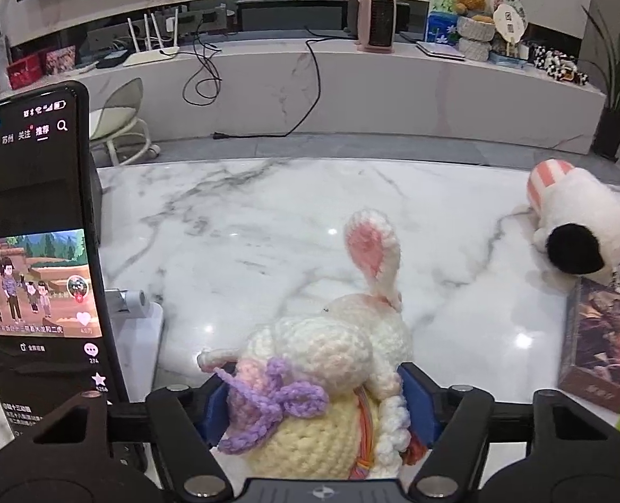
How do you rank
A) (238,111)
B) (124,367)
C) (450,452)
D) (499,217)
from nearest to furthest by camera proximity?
(450,452) → (124,367) → (499,217) → (238,111)

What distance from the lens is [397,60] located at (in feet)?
3.913

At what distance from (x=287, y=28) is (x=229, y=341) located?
4.834 ft

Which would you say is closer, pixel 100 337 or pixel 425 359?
pixel 100 337

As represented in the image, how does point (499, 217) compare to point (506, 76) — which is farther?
point (506, 76)

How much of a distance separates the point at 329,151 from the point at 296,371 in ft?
4.009

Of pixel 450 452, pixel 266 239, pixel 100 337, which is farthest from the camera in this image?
pixel 266 239

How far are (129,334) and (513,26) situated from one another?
1631 mm

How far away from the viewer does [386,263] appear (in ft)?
0.473

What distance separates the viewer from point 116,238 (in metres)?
0.302

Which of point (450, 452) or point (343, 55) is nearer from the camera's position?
point (450, 452)

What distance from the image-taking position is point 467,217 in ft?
1.062

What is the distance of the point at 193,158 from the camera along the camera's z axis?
1.250 meters

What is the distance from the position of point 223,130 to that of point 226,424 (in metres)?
1.352

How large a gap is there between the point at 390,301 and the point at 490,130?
1.457 metres

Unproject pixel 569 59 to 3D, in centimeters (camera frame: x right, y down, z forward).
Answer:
(109.9, -85.2, 128.4)

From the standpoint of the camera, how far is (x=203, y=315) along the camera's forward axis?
0.242 metres

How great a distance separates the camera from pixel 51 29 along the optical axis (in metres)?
1.215

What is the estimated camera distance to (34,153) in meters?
0.111

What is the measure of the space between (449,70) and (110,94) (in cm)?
118.2

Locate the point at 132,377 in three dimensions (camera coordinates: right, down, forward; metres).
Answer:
(-0.099, 0.068, 0.196)

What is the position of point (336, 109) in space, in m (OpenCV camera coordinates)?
(0.088, -0.493, 1.312)

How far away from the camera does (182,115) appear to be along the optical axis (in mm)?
1291
